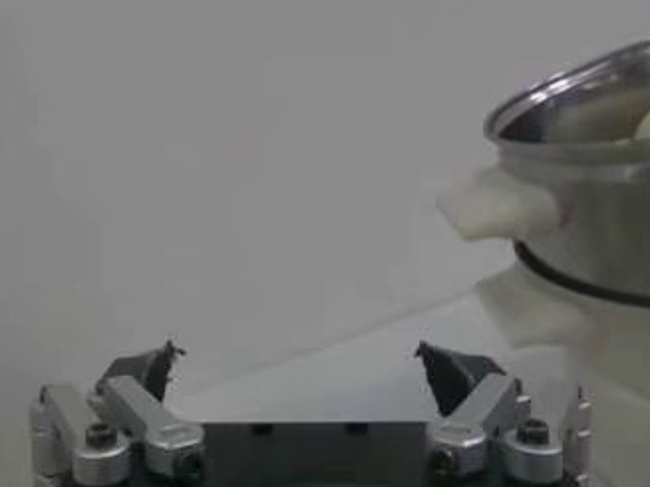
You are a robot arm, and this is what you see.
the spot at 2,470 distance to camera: 692 mm
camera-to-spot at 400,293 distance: 703 mm
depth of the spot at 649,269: 286 mm
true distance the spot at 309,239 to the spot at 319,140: 102 mm
